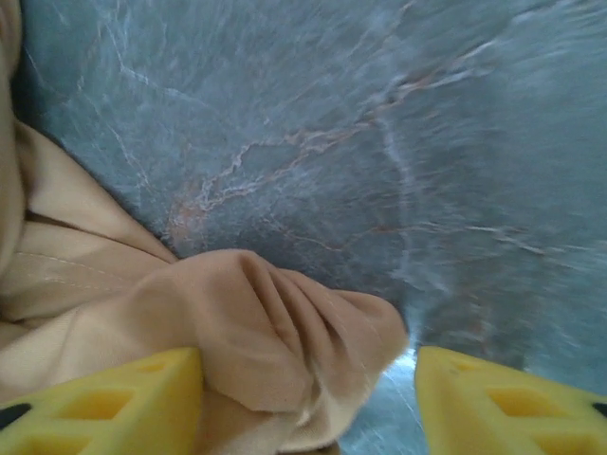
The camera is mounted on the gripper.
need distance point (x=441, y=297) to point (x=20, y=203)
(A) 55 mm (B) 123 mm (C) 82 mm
(B)
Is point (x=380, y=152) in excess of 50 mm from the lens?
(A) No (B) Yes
(B)
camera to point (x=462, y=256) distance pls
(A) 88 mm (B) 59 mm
(A)
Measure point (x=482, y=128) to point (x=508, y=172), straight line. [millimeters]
11 mm
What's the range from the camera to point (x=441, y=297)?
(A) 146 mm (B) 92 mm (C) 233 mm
(B)
